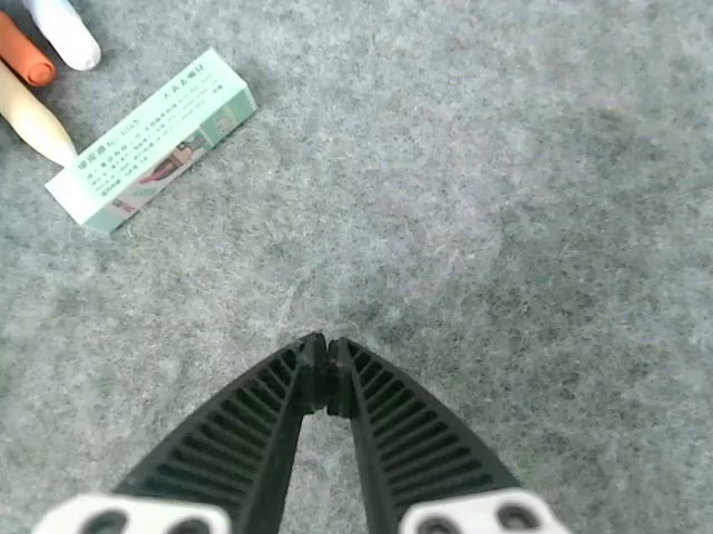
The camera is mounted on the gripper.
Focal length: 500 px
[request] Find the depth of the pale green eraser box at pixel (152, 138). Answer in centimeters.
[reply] 13.4 centimeters
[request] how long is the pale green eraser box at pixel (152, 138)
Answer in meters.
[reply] 0.058 meters
